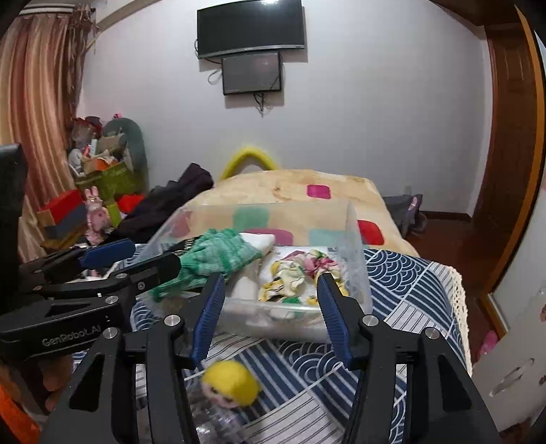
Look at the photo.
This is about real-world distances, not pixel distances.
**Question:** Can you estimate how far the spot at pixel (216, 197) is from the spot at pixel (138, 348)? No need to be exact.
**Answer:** ~64 cm

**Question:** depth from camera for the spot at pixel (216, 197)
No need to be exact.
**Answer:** 67 cm.

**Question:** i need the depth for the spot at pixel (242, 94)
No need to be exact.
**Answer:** Maybe 133 cm.

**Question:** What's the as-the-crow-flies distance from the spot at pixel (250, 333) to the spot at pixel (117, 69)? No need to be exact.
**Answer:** Looks like 220 cm.

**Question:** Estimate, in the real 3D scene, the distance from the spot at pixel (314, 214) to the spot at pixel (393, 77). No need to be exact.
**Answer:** 156 cm or so.

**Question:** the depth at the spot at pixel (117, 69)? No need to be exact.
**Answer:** It's roughly 119 cm from the lens.

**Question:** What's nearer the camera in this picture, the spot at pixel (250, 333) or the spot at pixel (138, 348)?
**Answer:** Closer: the spot at pixel (138, 348)

